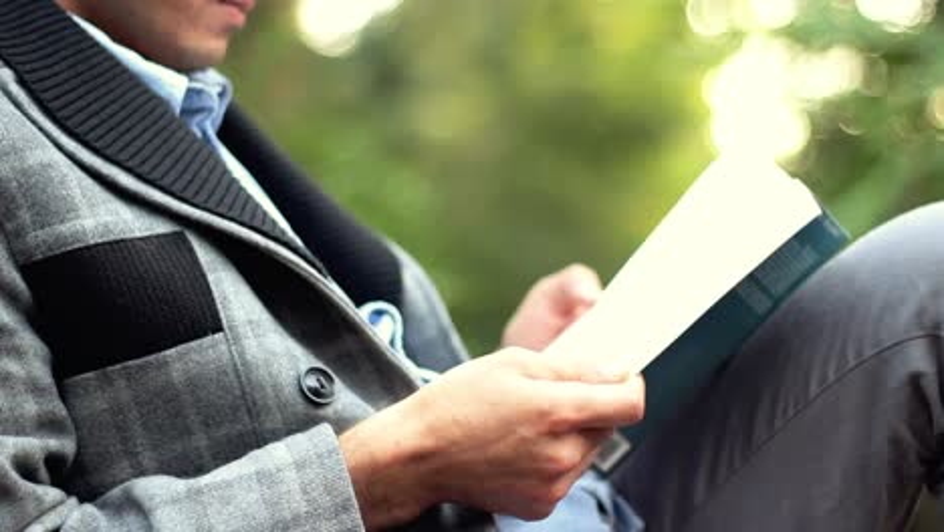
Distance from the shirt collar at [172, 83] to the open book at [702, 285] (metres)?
Approximately 0.37 m

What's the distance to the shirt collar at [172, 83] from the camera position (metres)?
Approximately 1.41 m

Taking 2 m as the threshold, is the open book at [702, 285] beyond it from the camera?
No

